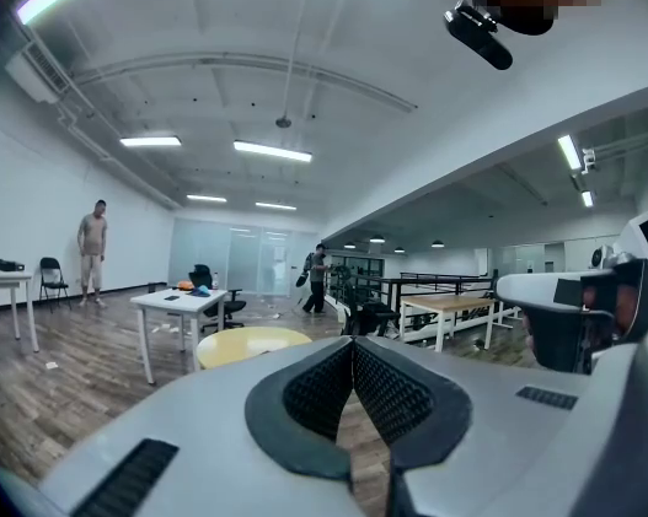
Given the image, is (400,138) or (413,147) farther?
(400,138)

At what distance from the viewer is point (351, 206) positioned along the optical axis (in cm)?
428.2

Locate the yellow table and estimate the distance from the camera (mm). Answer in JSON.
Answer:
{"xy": [246, 345], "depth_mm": 926}

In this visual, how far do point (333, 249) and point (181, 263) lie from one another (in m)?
5.565

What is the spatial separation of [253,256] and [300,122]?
4.655m

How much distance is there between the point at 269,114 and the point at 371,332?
12.352 ft

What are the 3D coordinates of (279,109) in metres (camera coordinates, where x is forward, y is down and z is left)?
(2.662, -2.538, 0.845)

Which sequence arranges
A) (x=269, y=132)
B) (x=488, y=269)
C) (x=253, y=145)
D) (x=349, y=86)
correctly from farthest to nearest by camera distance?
(x=488, y=269) → (x=269, y=132) → (x=253, y=145) → (x=349, y=86)

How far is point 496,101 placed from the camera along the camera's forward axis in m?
0.872

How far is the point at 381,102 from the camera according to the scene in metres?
1.978

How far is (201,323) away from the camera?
9.768 ft

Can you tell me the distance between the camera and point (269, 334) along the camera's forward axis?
1117 mm

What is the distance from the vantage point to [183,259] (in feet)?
18.920

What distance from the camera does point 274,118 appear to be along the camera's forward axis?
2.891 metres

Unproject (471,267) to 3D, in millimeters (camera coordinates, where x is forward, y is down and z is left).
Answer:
(6285, 447, -6071)

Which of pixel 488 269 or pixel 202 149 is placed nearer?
pixel 202 149

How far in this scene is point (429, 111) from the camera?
66.90 inches

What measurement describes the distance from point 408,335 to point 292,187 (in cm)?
559.0
